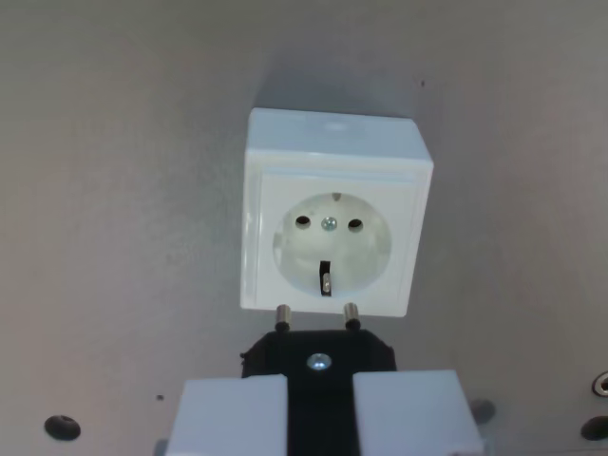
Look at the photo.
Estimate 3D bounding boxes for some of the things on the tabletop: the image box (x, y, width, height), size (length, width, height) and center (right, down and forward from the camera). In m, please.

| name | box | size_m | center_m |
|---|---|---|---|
| white power socket | [240, 108, 193, 208] | [0.060, 0.059, 0.051] | [0.009, -0.008, 0.213] |

